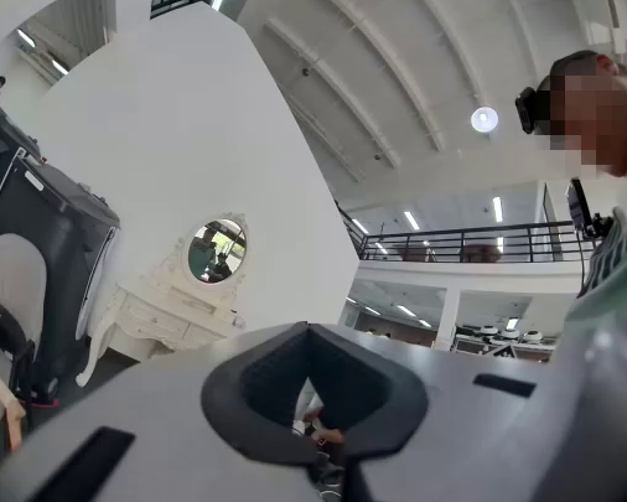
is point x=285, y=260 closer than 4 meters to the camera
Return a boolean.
true

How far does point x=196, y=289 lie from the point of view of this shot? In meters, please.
1.35 meters

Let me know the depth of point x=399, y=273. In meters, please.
4.10 meters

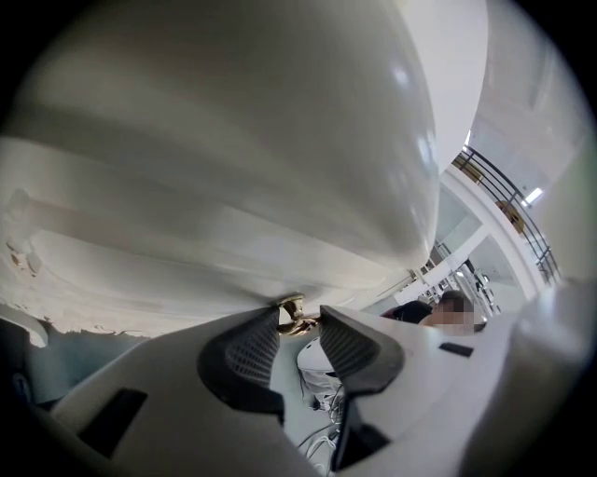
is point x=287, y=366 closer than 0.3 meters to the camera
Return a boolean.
false

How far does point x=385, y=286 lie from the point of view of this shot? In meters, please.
0.70 meters

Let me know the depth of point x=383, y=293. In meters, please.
0.72 meters

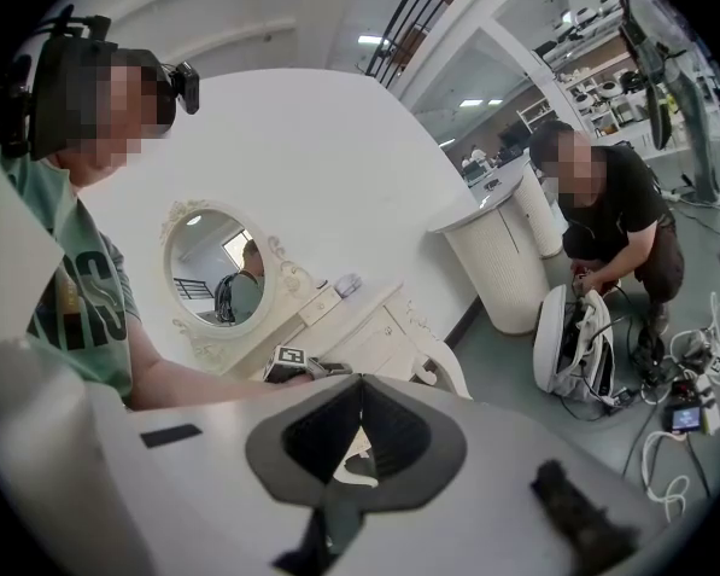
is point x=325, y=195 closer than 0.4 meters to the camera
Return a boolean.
false

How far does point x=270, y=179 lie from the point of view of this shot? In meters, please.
0.78 meters

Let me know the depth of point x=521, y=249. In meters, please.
0.64 meters

